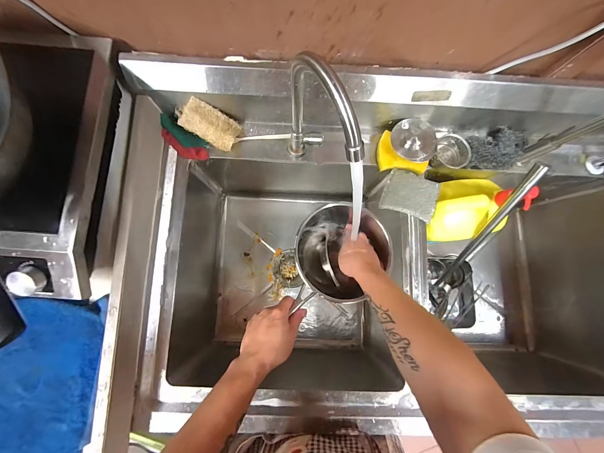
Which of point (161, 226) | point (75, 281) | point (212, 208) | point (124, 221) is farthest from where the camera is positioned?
point (212, 208)

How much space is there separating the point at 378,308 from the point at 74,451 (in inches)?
21.52

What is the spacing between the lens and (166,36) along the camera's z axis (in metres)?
0.447

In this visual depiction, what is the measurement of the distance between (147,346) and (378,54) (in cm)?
67.5

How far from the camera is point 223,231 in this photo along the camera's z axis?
79.6 cm

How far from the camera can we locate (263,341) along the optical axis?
0.408m

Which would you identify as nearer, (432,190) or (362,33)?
(362,33)

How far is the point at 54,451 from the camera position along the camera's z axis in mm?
433

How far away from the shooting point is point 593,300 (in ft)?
2.429

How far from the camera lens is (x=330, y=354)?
2.508 ft

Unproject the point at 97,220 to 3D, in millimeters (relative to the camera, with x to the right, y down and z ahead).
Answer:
(-359, -10, 467)

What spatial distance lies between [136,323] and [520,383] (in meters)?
0.939

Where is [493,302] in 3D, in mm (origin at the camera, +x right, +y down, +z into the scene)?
(580, 232, 809)

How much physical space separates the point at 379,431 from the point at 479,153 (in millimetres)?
574

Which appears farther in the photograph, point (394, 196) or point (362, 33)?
point (394, 196)

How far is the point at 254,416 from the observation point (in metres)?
0.482

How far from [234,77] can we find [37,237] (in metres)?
0.388

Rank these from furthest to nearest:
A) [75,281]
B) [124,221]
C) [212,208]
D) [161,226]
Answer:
1. [212,208]
2. [161,226]
3. [124,221]
4. [75,281]

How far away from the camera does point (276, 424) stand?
1.573 ft

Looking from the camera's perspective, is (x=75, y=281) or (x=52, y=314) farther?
(x=52, y=314)

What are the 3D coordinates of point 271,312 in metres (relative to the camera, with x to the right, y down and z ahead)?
(-0.050, 0.143, 0.440)

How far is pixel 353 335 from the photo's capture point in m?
0.767

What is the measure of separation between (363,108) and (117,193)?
1.729ft
